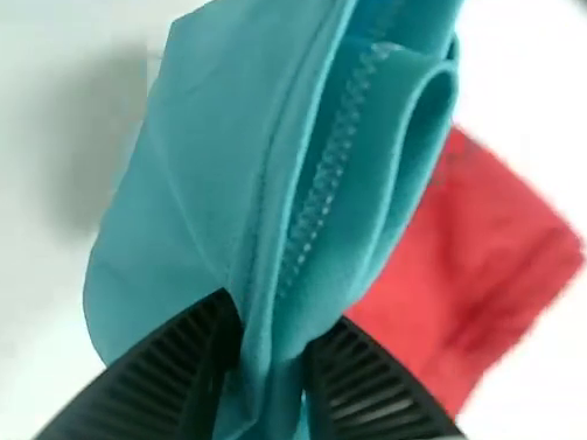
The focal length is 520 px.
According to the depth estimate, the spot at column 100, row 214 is 0.262 meters from the camera.
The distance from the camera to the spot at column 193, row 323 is 0.112 meters.
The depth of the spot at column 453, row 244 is 0.268 meters.
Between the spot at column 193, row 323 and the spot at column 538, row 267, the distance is 0.216 meters.
